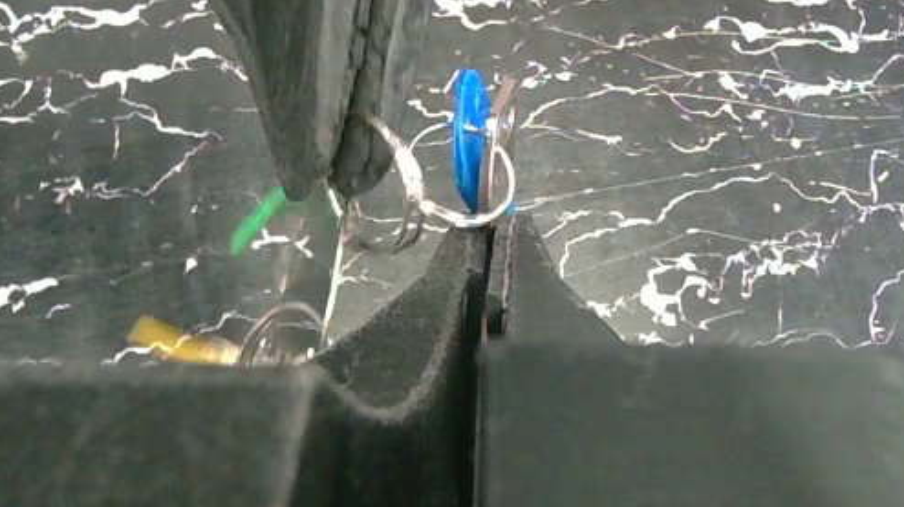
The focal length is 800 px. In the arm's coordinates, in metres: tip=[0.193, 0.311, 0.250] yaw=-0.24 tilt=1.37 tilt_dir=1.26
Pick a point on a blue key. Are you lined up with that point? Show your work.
Blue key: at (465, 138)
Going straight down, the gripper lands at: (351, 418)
Offset right in the image ≈ -0.011 m (measured in the arm's xy plane; from this camera angle, the point appears right of the landing spot)
Offset up in the image ≈ 0.007 m
Image right, in the arm's axes = (cos(yaw), sin(yaw)) = (cos(-0.24), sin(-0.24)) = (0.971, -0.238)
Image up, in the arm's axes = (-sin(yaw), cos(yaw)) = (0.238, 0.971)
Move = offset right × image right + offset up × image up = -0.011 × (0.971, -0.238) + 0.007 × (0.238, 0.971) = (-0.009, 0.009) m
Goal = tip + move = (0.193, 0.311) + (-0.009, 0.009) = (0.184, 0.320) m
Distance to move = √((-0.009)² + 0.009²) = 0.013 m
Lined up (within 0.02 m)? 0.013 < 0.02, so yes
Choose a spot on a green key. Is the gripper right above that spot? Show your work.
Green key: at (257, 224)
Going straight down, the gripper lands at: (351, 418)
Offset right in the image ≈ -0.052 m
Offset up in the image ≈ 0.083 m
Image right, in the arm's axes = (cos(yaw), sin(yaw)) = (cos(-0.24), sin(-0.24)) = (0.971, -0.238)
Image up, in the arm's axes = (-sin(yaw), cos(yaw)) = (0.238, 0.971)
Move = offset right × image right + offset up × image up = -0.052 × (0.971, -0.238) + 0.083 × (0.238, 0.971) = (-0.031, 0.093) m
Goal = tip + move = (0.193, 0.311) + (-0.031, 0.093) = (0.162, 0.404) m
Distance to move = √((-0.031)² + 0.093²) = 0.098 m
Lined up (within 0.02 m)? 0.098 ≥ 0.02, so no
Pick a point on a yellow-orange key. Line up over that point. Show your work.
Yellow-orange key: at (171, 337)
Going straight down, the gripper lands at: (351, 418)
Offset right in the image ≈ -0.079 m
Offset up in the image ≈ 0.030 m
Image right, in the arm's axes = (cos(yaw), sin(yaw)) = (cos(-0.24), sin(-0.24)) = (0.971, -0.238)
Image up, in the arm's axes = (-sin(yaw), cos(yaw)) = (0.238, 0.971)
Move = offset right × image right + offset up × image up = -0.079 × (0.971, -0.238) + 0.030 × (0.238, 0.971) = (-0.070, 0.048) m
Goal = tip + move = (0.193, 0.311) + (-0.070, 0.048) = (0.123, 0.359) m
Distance to move = √((-0.070)² + 0.048²) = 0.085 m
Lined up before moving (within 0.02 m)? 0.085 ≥ 0.02, so no
